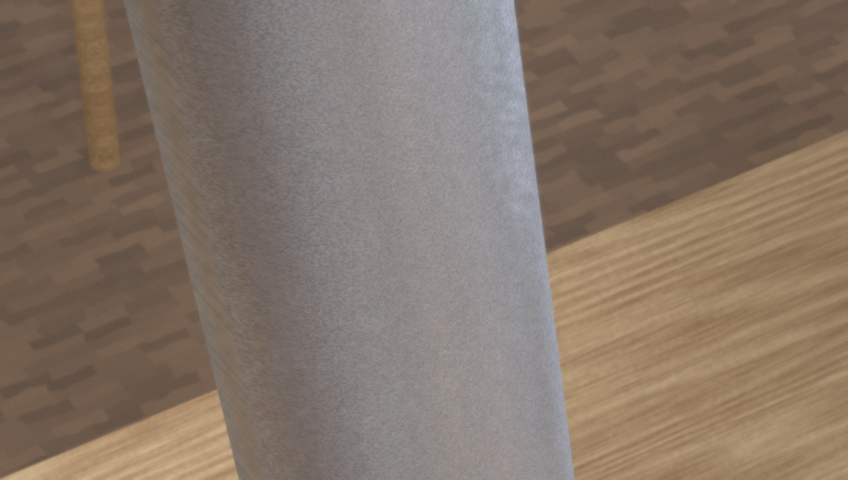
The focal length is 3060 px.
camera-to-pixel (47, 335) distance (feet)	8.7
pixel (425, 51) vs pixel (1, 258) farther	pixel (1, 258)
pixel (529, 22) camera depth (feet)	9.7
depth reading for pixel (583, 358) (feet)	4.5
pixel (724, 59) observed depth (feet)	9.6
